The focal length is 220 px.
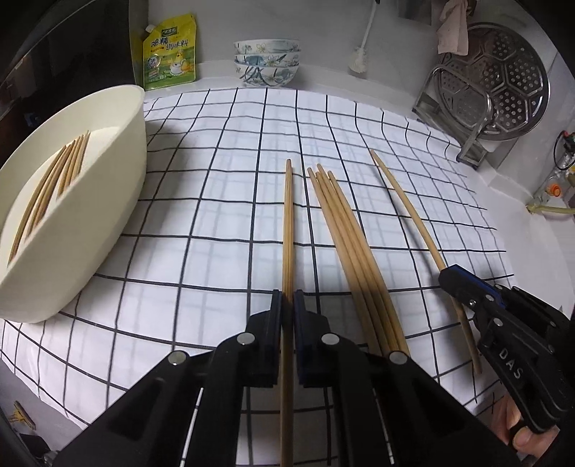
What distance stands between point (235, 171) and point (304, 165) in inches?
2.78

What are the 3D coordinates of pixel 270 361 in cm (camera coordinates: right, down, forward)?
(-0.6, 4.1, 6.7)

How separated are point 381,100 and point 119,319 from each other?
0.607m

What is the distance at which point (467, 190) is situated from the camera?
263 mm

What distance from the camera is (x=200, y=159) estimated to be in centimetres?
20.3

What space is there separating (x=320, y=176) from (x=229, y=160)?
0.093 m

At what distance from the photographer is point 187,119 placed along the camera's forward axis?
0.811 ft

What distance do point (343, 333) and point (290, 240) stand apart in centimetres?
7.5

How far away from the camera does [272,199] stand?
0.613 ft

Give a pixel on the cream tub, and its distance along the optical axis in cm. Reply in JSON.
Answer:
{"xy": [108, 201], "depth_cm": 10.7}

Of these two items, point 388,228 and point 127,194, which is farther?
point 388,228

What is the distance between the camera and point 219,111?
0.856ft

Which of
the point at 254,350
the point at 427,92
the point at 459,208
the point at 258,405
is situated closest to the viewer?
the point at 254,350

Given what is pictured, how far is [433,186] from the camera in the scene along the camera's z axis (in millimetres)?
244

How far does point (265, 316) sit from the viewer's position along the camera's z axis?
0.094 metres

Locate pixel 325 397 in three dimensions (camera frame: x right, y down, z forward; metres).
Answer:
(0.023, 0.095, 0.108)

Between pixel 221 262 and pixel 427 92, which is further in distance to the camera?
pixel 427 92

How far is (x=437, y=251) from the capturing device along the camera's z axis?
15.4 cm
